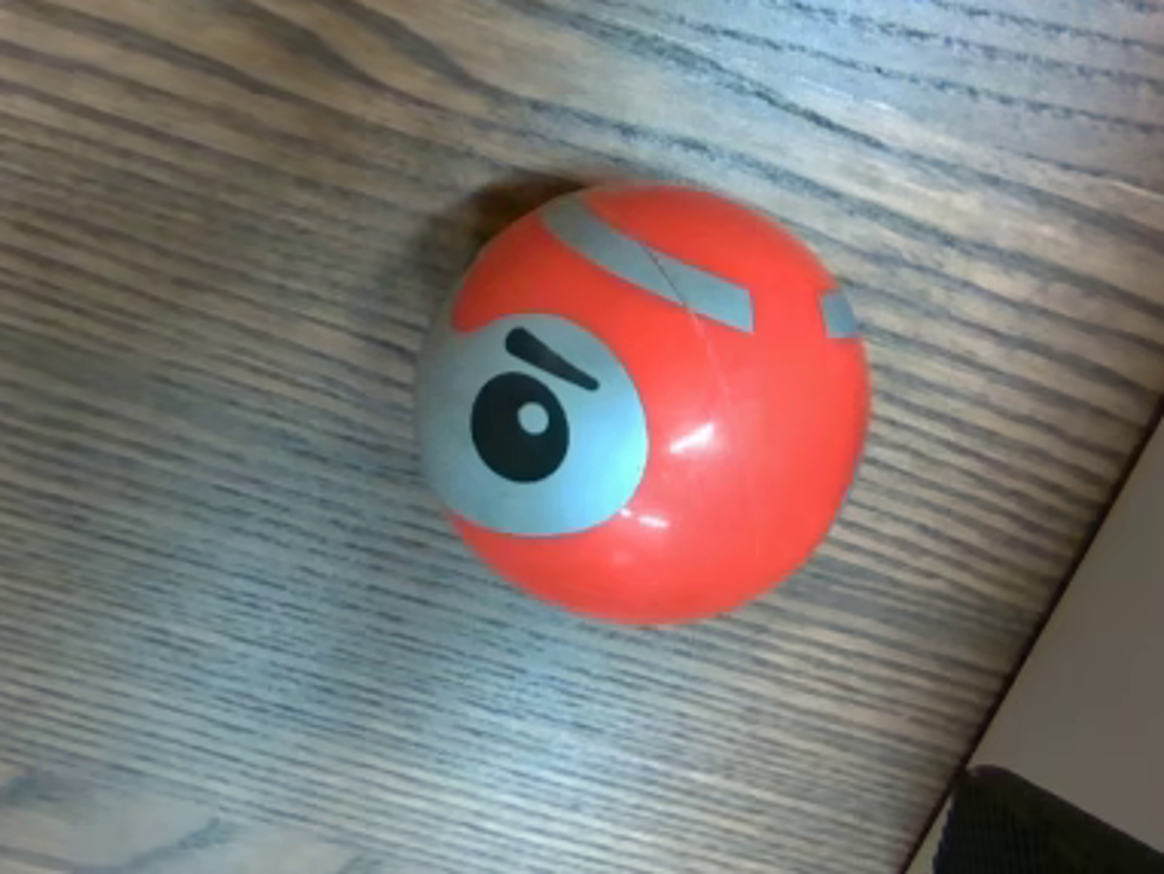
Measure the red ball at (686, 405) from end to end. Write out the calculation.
Real size ≈ 5.3 cm
Edge pixels: (418, 405), (866, 405)
Size in the image = 866 − 418 = 448 px
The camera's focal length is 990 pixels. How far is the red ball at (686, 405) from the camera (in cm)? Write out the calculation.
Distance from the camera = focal length × real size / size in the image = 990 × 5.3 / 448 = 11.7 cm
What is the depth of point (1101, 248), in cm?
15.4
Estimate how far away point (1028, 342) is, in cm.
16.0
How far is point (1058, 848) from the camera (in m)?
0.08
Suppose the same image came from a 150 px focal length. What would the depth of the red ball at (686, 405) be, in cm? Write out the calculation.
Distance from the camera = focal length × real size / size in the image = 150 × 5.3 / 448 = 1.8 cm
